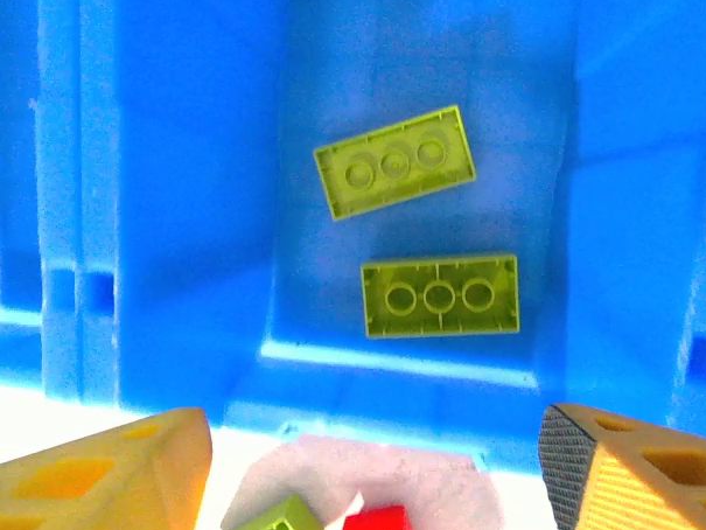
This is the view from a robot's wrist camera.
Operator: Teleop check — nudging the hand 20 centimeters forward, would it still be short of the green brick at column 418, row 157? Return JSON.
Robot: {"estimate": false}
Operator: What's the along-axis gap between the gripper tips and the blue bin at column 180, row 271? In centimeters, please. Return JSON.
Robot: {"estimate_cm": 5.7}
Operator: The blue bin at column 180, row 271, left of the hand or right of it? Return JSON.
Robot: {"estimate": "left"}
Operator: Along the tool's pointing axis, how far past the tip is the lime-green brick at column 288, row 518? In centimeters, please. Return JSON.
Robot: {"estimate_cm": 7.5}
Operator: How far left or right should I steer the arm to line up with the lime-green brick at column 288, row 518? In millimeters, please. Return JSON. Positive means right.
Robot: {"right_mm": -40}
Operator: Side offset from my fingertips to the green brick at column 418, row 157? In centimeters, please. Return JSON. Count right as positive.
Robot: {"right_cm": 1.9}
